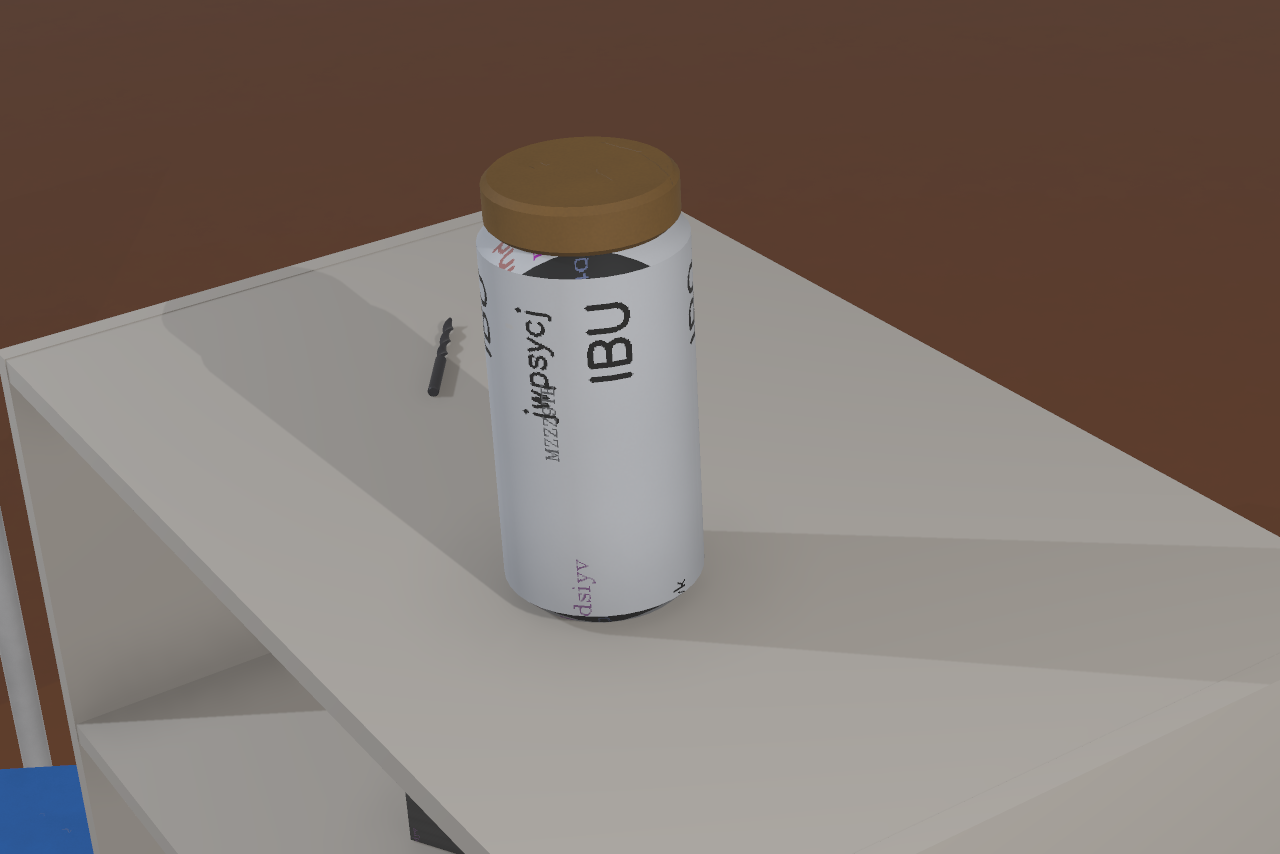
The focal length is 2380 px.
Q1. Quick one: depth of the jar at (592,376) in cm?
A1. 68.1cm

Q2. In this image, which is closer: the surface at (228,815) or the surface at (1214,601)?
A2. the surface at (1214,601)

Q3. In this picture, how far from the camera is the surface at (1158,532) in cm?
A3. 75.9cm

